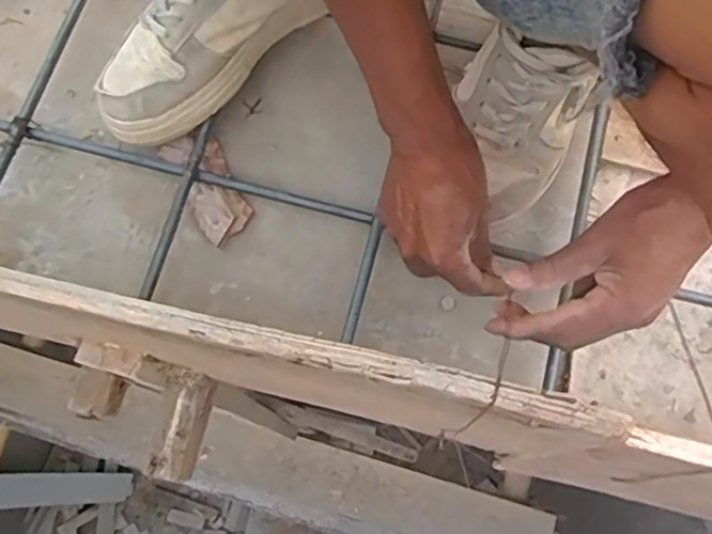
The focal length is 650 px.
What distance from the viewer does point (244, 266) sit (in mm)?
566

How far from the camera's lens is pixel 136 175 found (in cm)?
58.5

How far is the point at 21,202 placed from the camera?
0.58m

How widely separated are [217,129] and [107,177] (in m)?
0.11

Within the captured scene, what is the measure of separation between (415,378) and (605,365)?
26.6 cm

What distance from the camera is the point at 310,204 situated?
55.1 cm

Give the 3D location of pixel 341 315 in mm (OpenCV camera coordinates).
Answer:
(-12, 41, 549)

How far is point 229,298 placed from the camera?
0.56m

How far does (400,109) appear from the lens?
0.40 metres

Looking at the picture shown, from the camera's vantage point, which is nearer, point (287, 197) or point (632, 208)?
point (632, 208)

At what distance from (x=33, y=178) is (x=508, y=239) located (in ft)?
1.40

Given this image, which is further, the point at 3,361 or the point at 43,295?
the point at 3,361

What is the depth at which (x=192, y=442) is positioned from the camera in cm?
64.1

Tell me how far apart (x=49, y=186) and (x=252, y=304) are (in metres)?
0.21

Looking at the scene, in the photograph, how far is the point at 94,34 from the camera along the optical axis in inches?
24.48

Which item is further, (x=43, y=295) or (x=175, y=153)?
(x=175, y=153)

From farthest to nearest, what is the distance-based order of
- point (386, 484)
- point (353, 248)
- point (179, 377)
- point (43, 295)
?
point (386, 484) → point (179, 377) → point (353, 248) → point (43, 295)

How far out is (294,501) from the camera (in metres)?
2.21

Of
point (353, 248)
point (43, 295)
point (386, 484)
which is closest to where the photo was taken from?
point (43, 295)

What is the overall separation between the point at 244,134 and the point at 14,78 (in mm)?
226

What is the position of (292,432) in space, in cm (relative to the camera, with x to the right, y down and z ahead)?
(-19.4, 50.4, 199.5)

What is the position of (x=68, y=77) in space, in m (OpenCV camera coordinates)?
(-0.269, -0.178, 0.612)

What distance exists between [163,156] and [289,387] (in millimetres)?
232
